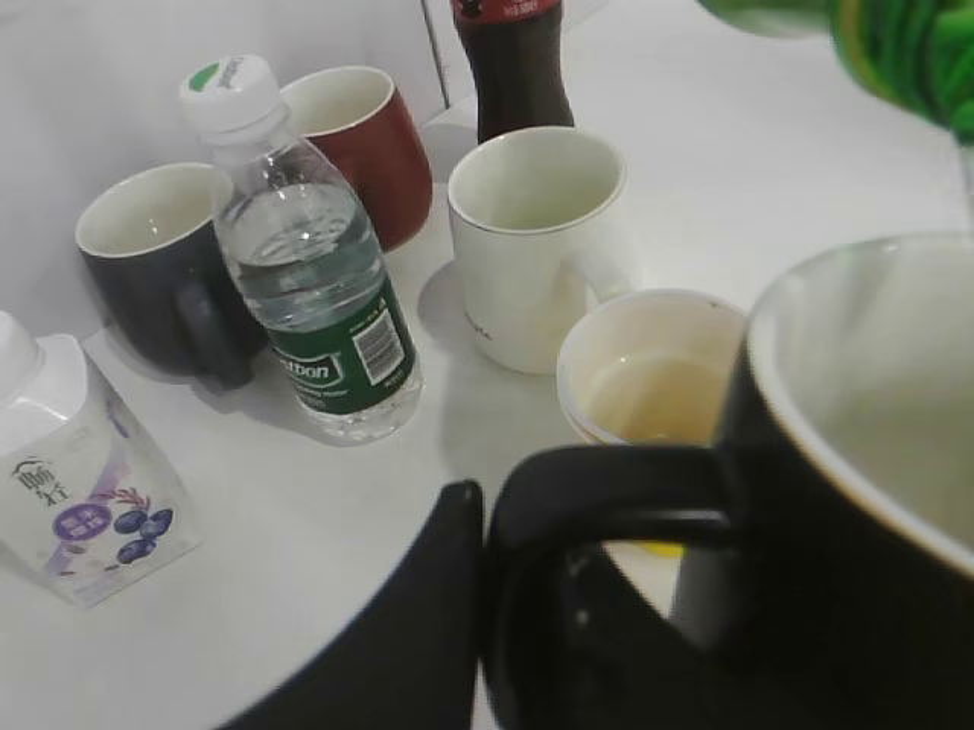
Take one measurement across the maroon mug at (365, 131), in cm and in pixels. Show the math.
Real size ~ 10.3 cm
Opposite edges: (321, 71), (427, 216)
Apparent size = sqrt((427 - 321)**2 + (216 - 71)**2) = 180 px
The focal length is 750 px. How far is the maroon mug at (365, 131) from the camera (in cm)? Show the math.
Distance from the camera = focal length * real size / apparent size = 750 * 10.3 / 180 = 42.9 cm
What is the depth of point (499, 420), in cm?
34.7
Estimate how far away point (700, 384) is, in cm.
27.7
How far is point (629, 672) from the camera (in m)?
0.070
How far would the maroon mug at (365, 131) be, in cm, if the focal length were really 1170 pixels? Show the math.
Distance from the camera = focal length * real size / apparent size = 1170 * 10.3 / 180 = 67.0 cm
